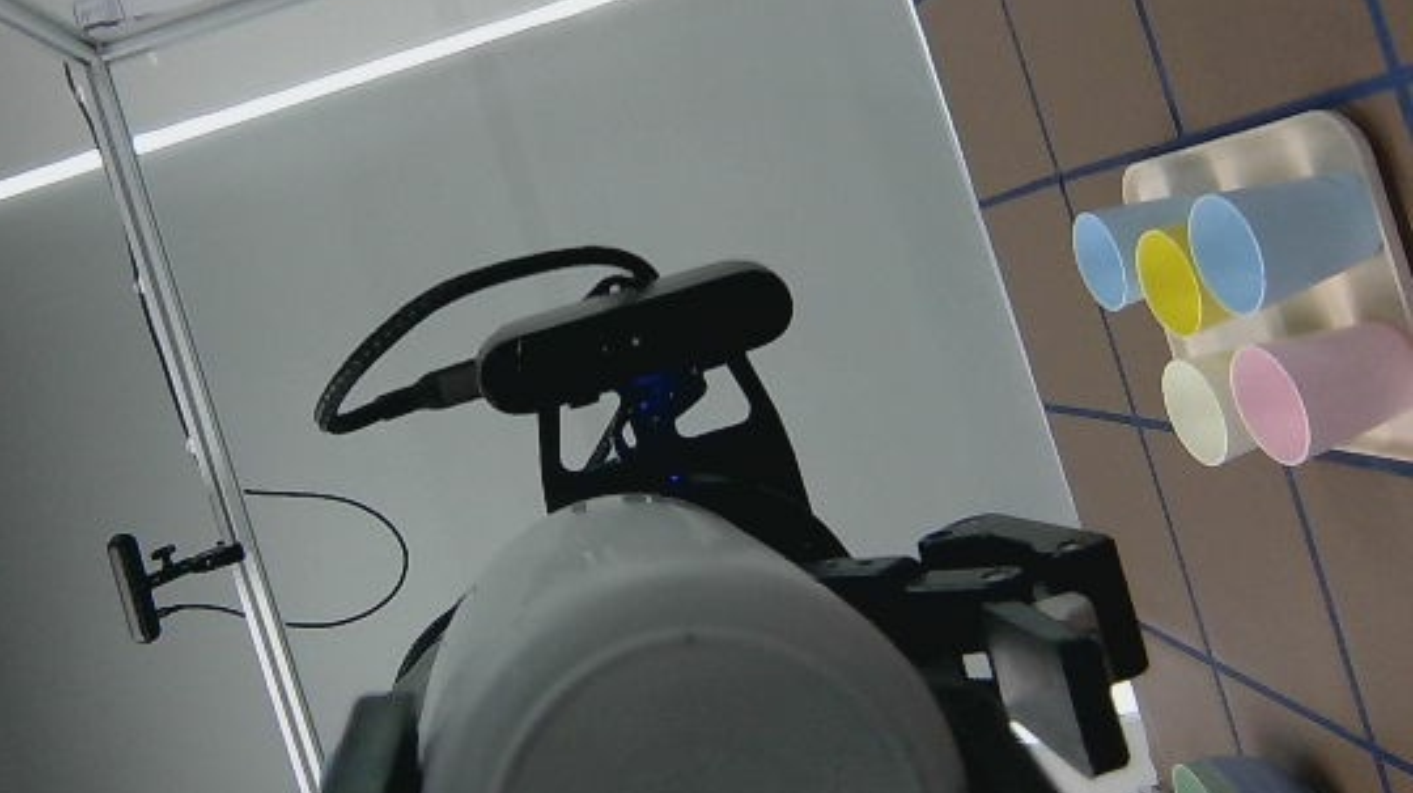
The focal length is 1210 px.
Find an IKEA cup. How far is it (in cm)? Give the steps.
Pixel: (1317, 388)
Opposite edges: (1315, 332), (1337, 442)
Span in pixels = √((1337 - 1315)² + (442 - 332)²) = 112 px
True span ≈ 6.8 cm
Depth = focal length · true span / span in pixels = 1210 · 6.8 / 112 = 73.5 cm
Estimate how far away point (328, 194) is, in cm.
242.2
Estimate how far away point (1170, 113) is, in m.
0.918
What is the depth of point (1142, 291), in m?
0.877
